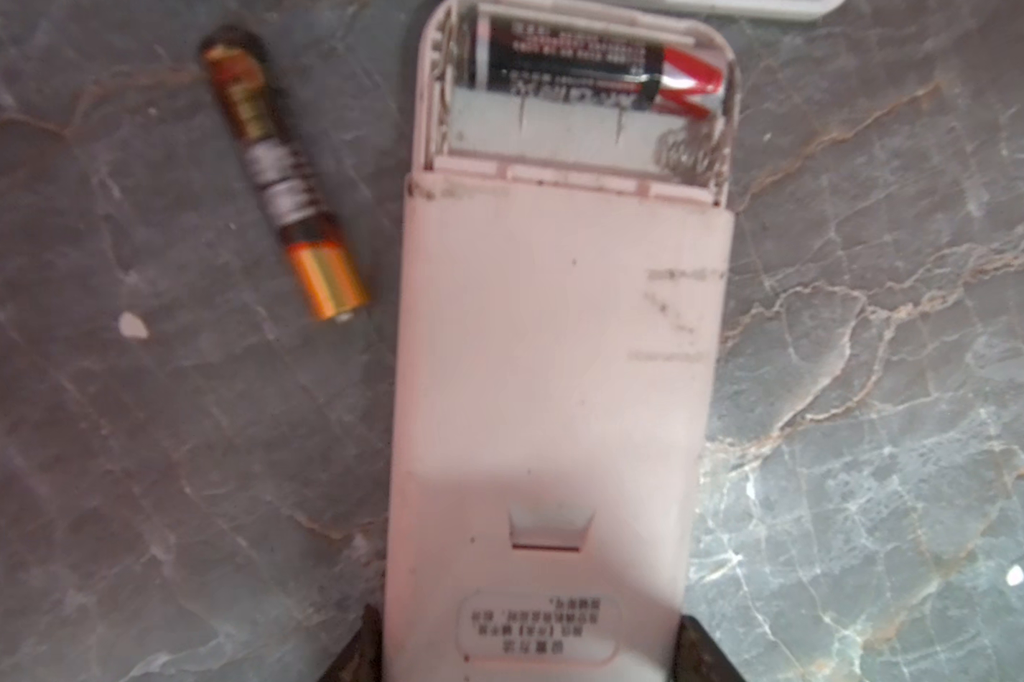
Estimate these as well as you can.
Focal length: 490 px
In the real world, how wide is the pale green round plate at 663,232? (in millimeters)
not visible

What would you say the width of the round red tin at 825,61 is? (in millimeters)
not visible

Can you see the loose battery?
yes

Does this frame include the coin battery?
no

